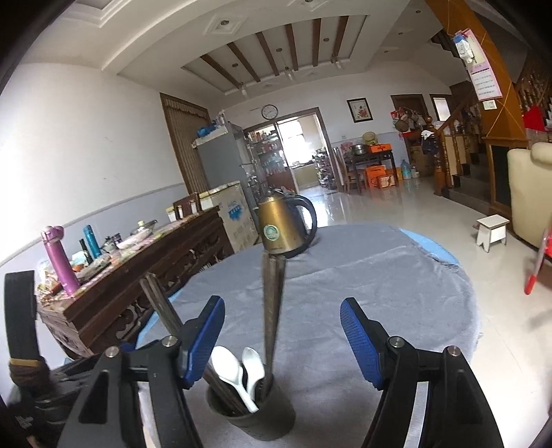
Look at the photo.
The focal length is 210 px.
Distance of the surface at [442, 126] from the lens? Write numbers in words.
One hundred ninety-nine centimetres
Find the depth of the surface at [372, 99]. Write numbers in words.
Three hundred sixty-nine centimetres
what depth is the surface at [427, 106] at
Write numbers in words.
Three hundred forty-four centimetres
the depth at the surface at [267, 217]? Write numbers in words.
Sixty-eight centimetres
